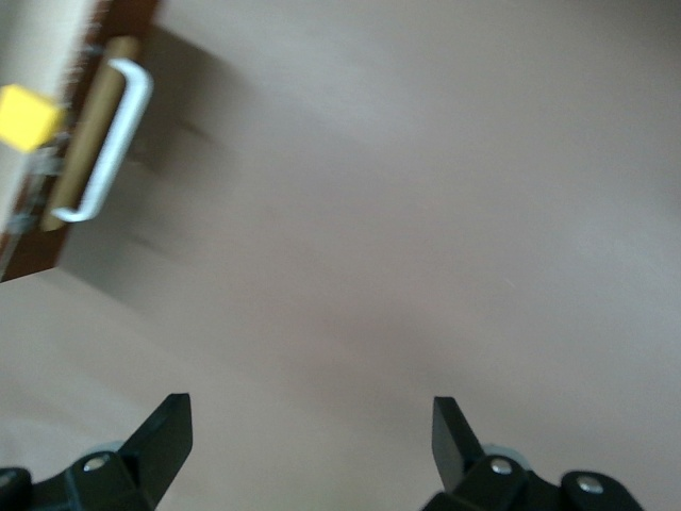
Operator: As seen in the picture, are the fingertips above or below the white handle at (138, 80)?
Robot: below
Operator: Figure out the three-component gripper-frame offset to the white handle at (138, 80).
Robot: left: 7.7 inches, up: 8.2 inches, forward: 11.1 inches
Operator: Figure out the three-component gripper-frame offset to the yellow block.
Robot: left: 10.9 inches, up: 6.4 inches, forward: 9.4 inches
